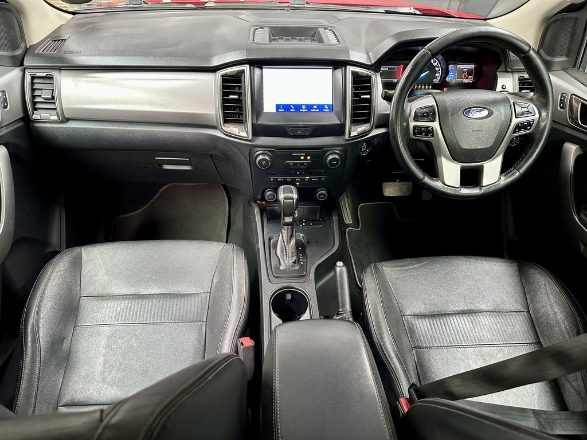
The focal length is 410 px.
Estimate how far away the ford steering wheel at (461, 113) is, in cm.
95.4
